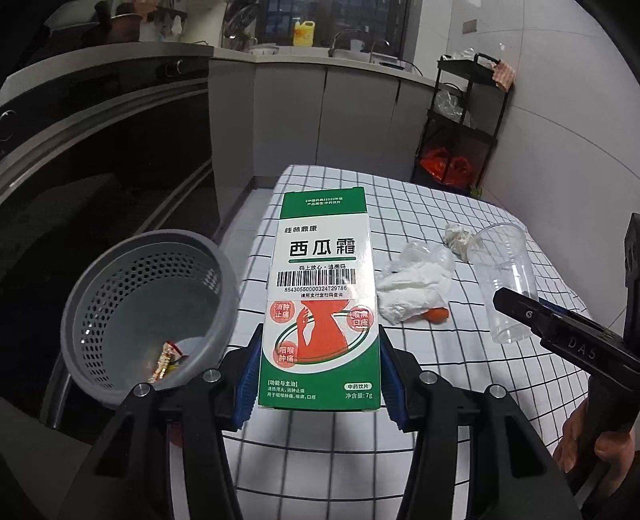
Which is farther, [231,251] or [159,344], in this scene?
[231,251]

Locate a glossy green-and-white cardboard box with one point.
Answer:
(322, 304)

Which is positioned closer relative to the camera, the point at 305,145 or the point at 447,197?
the point at 447,197

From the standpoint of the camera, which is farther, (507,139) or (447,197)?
(507,139)

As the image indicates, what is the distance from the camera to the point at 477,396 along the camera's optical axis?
6.5 cm

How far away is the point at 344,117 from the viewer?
1.053 metres

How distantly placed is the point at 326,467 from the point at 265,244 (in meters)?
0.295

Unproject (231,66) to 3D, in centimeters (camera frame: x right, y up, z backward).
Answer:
(-33.8, 76.8, -65.3)

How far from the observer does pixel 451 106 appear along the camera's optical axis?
759 millimetres

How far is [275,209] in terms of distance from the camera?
42.7cm

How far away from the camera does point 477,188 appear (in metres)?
0.874

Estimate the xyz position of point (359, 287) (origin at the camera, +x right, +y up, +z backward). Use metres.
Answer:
(0.017, -0.008, -0.107)

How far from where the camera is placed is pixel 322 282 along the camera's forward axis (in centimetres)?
11.1

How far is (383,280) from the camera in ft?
0.958

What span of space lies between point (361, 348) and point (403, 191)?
52.7cm

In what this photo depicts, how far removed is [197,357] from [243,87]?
3.612ft

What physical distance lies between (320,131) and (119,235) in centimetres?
105.8

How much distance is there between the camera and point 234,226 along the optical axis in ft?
3.552
